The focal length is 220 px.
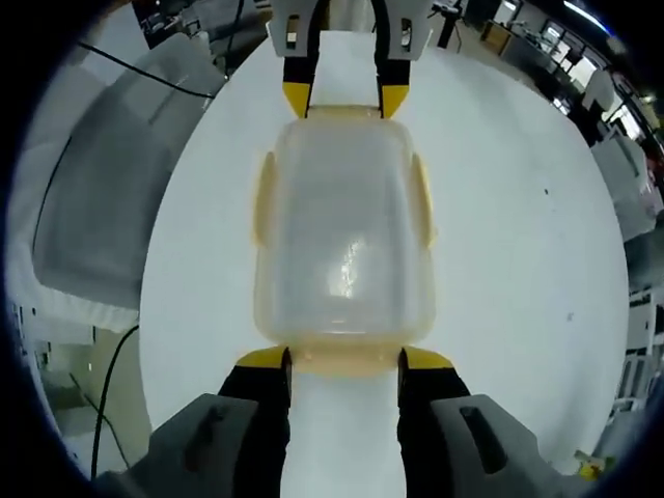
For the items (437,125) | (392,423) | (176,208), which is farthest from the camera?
(437,125)

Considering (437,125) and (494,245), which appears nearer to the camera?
(494,245)

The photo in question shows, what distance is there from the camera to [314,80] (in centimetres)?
28.0

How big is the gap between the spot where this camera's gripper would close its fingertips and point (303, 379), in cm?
8.7

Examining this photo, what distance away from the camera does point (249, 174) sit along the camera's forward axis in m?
0.23

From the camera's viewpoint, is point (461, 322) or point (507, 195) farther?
point (507, 195)

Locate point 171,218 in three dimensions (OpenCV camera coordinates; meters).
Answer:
(-0.210, -0.042, 0.212)

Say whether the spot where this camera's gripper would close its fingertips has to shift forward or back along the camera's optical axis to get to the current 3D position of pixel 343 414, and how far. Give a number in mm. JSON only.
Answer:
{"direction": "forward", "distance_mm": 37}

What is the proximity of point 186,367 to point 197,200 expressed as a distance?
19.3cm

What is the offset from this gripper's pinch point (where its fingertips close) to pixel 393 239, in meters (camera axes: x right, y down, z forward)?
(0.038, -0.068, 0.072)

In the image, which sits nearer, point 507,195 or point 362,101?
point 507,195

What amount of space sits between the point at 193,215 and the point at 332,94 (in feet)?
0.84

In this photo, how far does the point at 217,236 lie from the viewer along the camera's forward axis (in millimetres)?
207

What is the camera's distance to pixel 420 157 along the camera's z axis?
238mm

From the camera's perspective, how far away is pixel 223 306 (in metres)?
0.19

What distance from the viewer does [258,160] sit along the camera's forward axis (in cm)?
23.3

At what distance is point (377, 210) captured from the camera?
205 mm

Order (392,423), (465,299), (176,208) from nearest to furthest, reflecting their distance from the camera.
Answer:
(392,423)
(465,299)
(176,208)

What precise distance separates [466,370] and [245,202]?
0.29m

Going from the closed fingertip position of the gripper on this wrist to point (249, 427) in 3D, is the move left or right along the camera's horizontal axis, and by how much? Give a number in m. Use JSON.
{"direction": "left", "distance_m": 0.038}

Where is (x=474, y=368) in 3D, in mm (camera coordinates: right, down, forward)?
(140, 122, 175)

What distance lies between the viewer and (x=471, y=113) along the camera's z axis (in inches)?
10.86

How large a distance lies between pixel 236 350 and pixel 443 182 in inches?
11.33

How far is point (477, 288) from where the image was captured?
19.8 cm

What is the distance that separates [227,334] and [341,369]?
129 millimetres

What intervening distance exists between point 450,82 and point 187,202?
0.51m

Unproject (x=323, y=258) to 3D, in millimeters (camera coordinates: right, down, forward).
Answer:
(-15, 6, 192)
